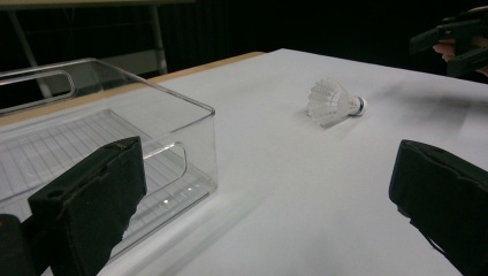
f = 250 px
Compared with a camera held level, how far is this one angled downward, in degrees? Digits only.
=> 32
